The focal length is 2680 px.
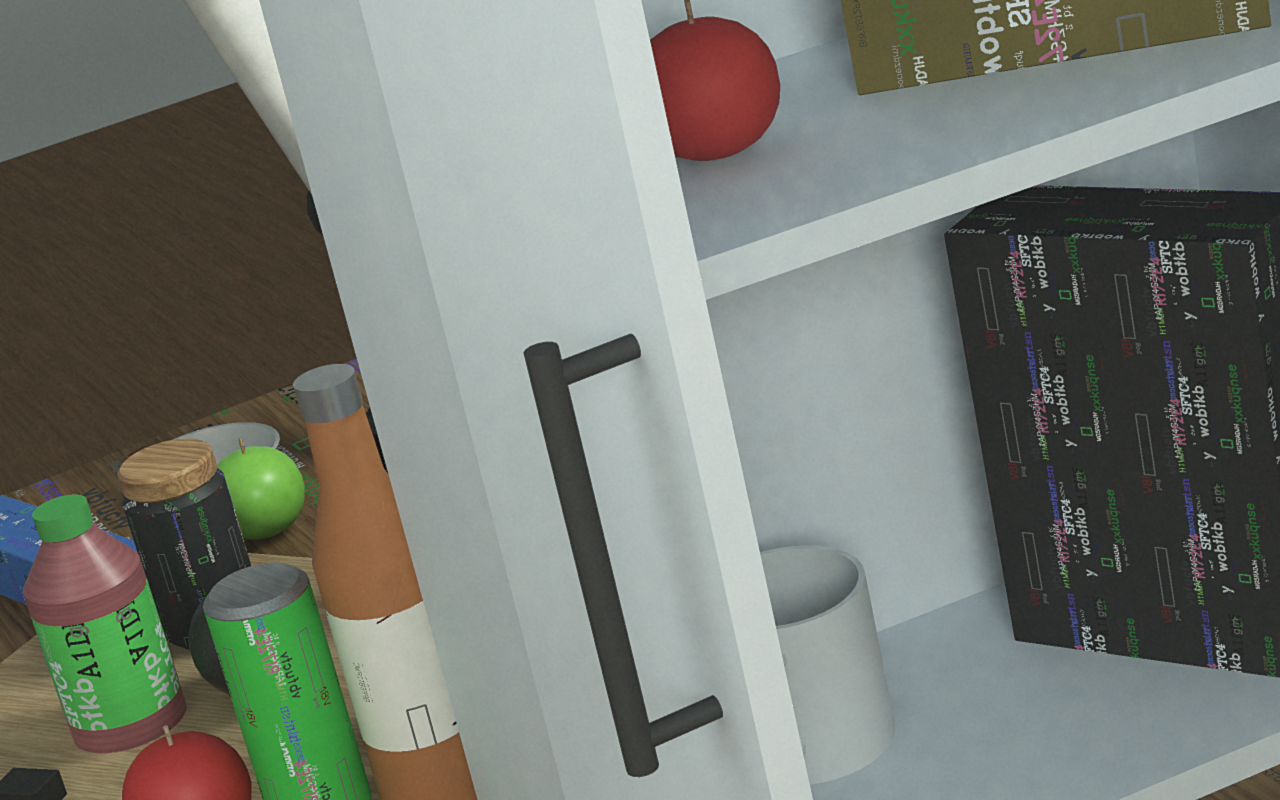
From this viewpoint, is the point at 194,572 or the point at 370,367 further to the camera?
the point at 194,572

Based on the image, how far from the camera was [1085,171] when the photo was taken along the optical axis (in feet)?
4.42

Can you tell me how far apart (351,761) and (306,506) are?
40.4 centimetres

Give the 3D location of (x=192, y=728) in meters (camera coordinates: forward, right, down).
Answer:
(1.476, -0.246, 0.181)

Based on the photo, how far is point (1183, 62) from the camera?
1.14 meters

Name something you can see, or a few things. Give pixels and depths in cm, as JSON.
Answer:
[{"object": "bottle", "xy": [100, 632], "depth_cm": 144.1}]

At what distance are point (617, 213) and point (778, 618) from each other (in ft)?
1.80

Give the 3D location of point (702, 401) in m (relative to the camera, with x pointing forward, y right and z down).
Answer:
(0.807, 0.019, 0.000)

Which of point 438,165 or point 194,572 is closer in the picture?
point 438,165

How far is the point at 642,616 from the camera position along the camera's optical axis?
914mm

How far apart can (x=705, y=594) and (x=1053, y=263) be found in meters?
0.44

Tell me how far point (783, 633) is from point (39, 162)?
16.121 feet

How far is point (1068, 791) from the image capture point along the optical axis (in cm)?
121.6

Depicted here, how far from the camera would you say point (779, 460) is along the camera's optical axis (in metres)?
1.33

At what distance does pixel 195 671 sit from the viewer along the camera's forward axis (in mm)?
1538

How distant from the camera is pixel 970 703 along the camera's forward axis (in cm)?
130.2

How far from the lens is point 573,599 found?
98.0 centimetres
